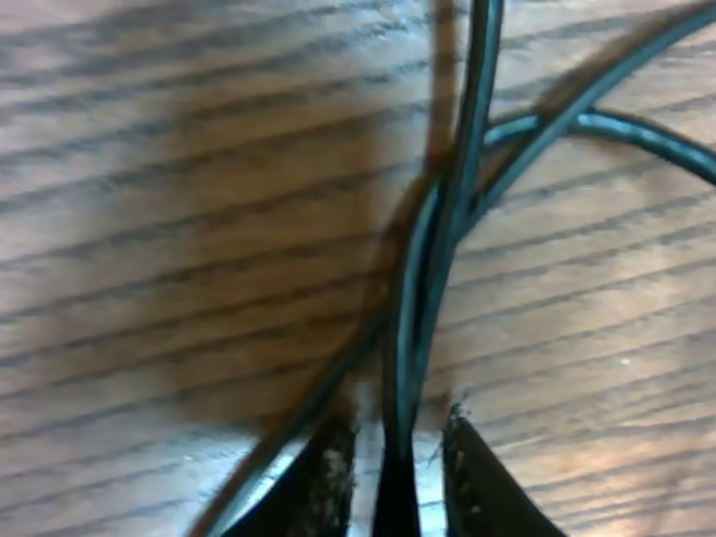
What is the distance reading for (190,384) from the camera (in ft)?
0.302

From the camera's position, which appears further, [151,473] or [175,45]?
[151,473]

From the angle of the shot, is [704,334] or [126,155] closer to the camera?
[126,155]

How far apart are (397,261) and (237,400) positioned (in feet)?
0.131

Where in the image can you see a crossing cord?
[600, 82]

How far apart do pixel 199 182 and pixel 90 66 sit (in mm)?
22

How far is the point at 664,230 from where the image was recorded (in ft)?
0.310

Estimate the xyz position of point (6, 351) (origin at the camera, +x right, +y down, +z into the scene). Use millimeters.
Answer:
(-58, 14, 87)

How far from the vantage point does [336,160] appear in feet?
0.275

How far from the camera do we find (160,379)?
0.299 ft

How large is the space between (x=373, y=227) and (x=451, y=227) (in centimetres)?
1.4

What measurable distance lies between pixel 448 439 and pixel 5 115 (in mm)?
92

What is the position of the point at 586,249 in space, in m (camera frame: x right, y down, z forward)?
(0.046, -0.004, 0.094)

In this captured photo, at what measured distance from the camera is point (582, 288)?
3.78 inches

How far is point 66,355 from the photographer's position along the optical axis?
88 millimetres

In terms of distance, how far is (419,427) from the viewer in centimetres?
10.0

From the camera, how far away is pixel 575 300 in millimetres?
96
